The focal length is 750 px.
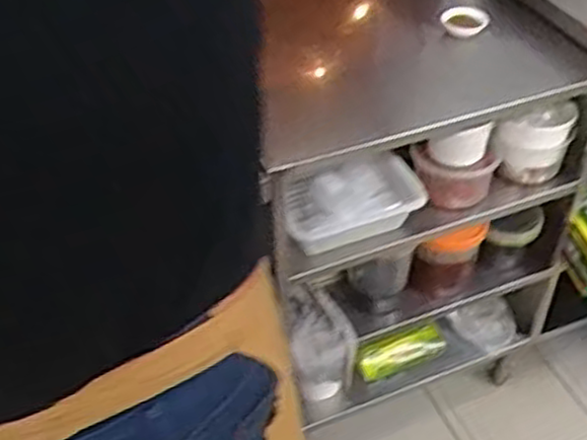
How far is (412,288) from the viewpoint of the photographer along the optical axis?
4.550ft

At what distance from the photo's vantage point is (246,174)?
22.95 inches

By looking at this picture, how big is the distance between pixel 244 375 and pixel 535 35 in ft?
2.738

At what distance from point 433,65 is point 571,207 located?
0.370 meters

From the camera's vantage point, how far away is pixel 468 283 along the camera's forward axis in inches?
55.55

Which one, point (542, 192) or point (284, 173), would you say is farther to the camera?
point (542, 192)

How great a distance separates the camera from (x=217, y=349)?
2.108 ft

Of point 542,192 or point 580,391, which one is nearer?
point 542,192

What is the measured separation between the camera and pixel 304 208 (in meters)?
1.236

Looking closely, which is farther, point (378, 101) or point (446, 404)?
point (446, 404)

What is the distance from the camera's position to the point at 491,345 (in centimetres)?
163.0

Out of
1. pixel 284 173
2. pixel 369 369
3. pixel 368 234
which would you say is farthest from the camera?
pixel 369 369

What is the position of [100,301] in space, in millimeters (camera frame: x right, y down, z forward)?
(-168, 71, 660)

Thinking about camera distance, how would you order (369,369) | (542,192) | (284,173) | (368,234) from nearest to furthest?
1. (284,173)
2. (368,234)
3. (542,192)
4. (369,369)

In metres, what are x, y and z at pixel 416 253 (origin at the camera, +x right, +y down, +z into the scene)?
(0.218, 0.061, 1.337)

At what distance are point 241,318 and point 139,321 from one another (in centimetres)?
9.7

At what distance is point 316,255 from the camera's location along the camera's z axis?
118.1 centimetres

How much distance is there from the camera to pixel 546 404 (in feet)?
5.617

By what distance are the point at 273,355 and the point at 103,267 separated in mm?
228

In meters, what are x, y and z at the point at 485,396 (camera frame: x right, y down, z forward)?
(0.437, 0.404, 1.710)

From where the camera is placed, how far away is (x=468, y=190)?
1265mm

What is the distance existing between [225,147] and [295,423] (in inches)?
21.27

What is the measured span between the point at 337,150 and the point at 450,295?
0.481 meters
